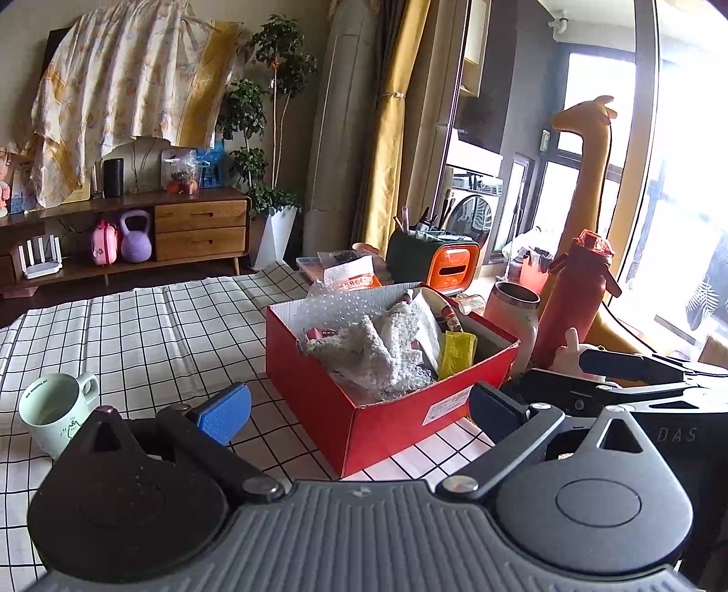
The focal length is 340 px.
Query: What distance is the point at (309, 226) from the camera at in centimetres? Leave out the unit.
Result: 202
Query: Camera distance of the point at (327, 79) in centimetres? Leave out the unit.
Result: 162
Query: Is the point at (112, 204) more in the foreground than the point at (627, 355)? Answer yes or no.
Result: no
